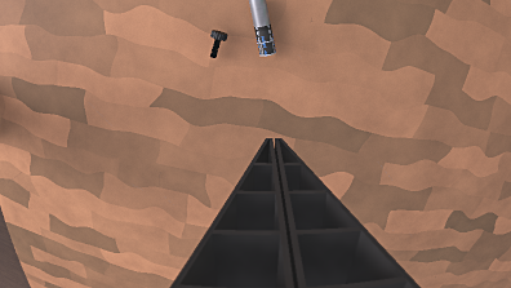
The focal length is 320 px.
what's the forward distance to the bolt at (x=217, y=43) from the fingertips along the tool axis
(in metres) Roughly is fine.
Roughly 0.13 metres ahead of the tips.

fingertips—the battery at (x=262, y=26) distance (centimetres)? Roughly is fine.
Approximately 13 centimetres.

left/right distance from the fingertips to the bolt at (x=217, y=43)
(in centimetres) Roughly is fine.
Roughly 4 centimetres left.

